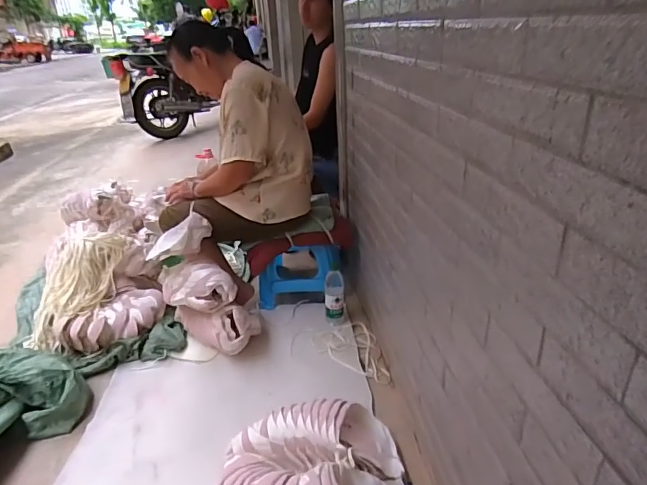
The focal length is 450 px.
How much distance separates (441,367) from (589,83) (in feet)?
2.001

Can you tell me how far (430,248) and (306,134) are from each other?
0.790 meters

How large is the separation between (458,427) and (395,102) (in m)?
0.692

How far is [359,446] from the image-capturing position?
3.453 ft

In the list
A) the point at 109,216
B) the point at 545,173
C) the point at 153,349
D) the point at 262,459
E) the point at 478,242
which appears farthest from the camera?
the point at 109,216

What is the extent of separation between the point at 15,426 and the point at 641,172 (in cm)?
147.3

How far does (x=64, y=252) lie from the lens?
5.084ft

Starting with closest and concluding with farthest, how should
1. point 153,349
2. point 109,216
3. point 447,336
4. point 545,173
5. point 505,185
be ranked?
point 545,173, point 505,185, point 447,336, point 153,349, point 109,216

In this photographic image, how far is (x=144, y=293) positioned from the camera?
1.590 m

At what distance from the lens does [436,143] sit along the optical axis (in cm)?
80.9

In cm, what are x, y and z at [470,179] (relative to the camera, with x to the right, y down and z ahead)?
(22.0, -9.4, 68.1)

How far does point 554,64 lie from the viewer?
1.502 ft

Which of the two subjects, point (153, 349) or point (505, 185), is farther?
point (153, 349)

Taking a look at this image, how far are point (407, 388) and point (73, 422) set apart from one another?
3.068ft

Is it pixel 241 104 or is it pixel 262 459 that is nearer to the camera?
pixel 262 459

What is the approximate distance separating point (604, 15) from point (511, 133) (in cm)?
17.8

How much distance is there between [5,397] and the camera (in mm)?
1254

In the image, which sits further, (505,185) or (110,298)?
(110,298)

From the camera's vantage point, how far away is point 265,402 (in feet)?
4.238

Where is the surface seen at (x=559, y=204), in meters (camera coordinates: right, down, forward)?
(0.246, -0.040, 0.474)

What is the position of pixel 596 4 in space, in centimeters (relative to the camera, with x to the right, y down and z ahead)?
(23.8, -20.8, 39.7)

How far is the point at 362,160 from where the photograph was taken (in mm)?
1470

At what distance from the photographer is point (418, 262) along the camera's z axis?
3.242ft
